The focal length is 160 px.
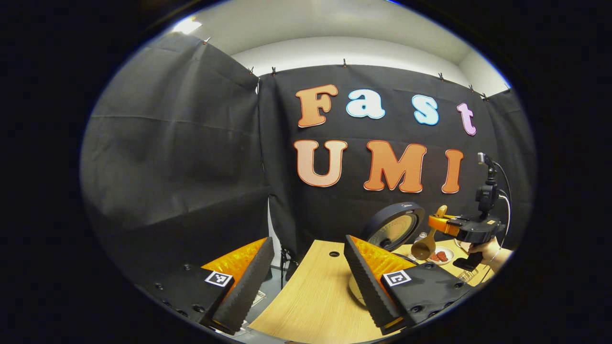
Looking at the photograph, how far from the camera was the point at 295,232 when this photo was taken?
1.128 metres

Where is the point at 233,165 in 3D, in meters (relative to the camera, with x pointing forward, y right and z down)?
(0.732, -0.382, -0.054)

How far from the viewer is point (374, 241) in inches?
16.00

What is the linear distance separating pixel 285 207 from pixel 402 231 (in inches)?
32.20

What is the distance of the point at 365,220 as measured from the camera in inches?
33.18

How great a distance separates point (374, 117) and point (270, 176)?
2.577 ft

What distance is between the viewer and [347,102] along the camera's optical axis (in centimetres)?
80.7

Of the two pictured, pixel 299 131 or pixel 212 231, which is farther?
pixel 299 131

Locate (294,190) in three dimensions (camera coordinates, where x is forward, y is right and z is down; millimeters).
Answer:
(1042, -84, 127)

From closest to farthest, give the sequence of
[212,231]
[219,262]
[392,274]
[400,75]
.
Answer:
[392,274]
[219,262]
[212,231]
[400,75]

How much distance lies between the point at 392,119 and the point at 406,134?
5.05 inches

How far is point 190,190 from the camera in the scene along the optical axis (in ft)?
1.522

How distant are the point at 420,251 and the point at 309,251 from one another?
60.0cm

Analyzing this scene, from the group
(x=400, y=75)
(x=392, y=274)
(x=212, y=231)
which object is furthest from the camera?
(x=400, y=75)

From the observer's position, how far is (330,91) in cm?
83.0

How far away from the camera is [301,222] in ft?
3.502

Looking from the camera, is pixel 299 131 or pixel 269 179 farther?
pixel 269 179

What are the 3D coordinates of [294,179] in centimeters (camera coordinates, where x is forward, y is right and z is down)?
(101.7, -8.1, 3.6)

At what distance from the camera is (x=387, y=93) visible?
28.35 inches

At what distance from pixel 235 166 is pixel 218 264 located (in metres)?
0.746

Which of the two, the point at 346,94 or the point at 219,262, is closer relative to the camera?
the point at 219,262

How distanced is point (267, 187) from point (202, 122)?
2.107 ft

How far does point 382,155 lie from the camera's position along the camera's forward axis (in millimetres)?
765
